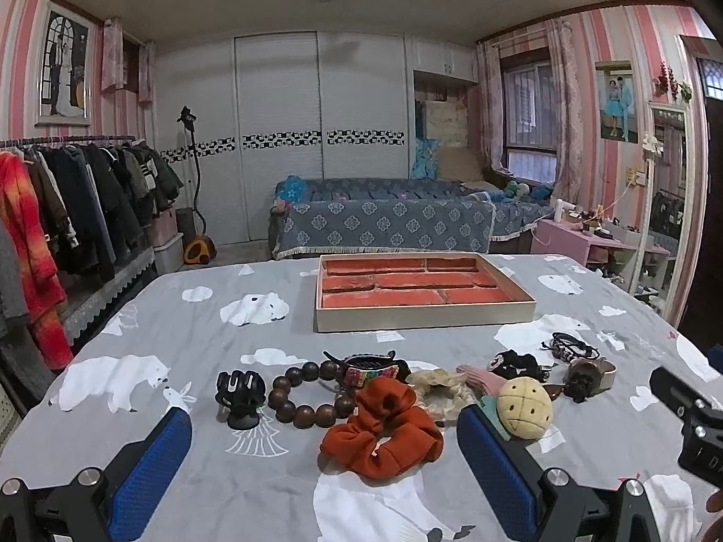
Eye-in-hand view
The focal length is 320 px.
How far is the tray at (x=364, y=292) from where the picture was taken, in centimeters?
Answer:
54.3 cm
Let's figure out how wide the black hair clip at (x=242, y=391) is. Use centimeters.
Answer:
4.6 cm
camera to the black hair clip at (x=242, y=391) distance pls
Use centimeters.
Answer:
28.0 cm
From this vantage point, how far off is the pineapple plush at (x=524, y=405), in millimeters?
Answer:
235 mm
